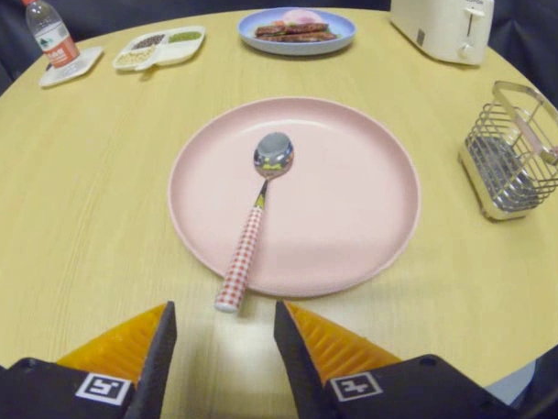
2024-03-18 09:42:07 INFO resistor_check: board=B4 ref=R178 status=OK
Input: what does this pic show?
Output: A robot gripper's view of a table set with plates, a spoon, food and a few kitchen items.
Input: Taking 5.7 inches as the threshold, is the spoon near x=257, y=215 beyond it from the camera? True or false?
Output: True.
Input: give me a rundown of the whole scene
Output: A light wood-look table holds a large pink plate with a spoon lying on it, its checkered handle hanging over the near rim. Around it are a wire basket, a white toaster, a blue plate of food, a white divided tray and a bottle with a red label. Two gripper fingers with orange pads and printed markers show at the bottom.
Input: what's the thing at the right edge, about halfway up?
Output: It's a metal wire basket with a handle.
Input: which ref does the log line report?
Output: R178
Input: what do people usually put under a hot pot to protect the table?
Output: a trivet
